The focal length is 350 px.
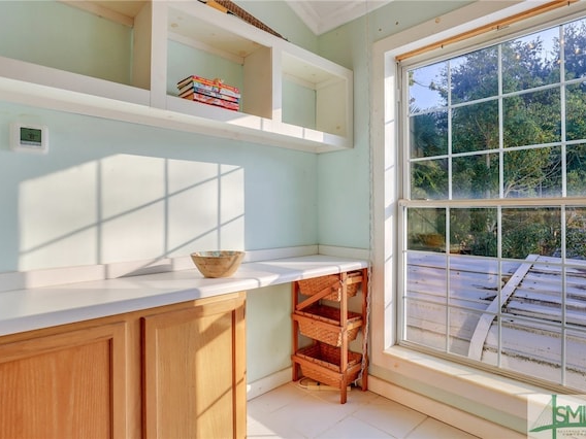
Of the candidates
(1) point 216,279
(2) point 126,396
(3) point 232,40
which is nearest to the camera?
(2) point 126,396

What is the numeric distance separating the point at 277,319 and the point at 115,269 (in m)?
1.13

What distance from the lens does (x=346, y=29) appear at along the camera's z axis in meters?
2.50

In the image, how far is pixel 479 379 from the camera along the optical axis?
1870 mm

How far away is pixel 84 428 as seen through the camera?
4.03 ft

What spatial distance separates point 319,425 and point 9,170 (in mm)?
1944

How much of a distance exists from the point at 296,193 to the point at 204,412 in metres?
1.51

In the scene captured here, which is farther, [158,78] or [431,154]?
[431,154]

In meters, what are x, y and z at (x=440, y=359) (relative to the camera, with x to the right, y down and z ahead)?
(0.91, 0.87, 2.13)

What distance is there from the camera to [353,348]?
96.7 inches

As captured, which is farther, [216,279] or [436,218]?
[436,218]

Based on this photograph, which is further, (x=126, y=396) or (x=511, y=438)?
(x=511, y=438)

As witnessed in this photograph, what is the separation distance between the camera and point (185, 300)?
1.46m

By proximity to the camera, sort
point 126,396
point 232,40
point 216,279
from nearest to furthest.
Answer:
point 126,396
point 216,279
point 232,40

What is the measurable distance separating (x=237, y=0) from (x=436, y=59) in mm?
1316

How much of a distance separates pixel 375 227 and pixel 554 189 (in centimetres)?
100

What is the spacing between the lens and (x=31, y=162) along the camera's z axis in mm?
1517

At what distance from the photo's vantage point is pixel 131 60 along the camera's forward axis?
1762 mm

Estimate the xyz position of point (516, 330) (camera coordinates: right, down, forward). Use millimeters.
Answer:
(1213, 602, 1853)

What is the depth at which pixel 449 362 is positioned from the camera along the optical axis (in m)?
2.08

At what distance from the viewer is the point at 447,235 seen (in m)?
2.12

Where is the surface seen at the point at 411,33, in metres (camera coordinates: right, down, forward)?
(0.73, -1.14, 2.12)

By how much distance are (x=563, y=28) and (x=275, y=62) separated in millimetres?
1487
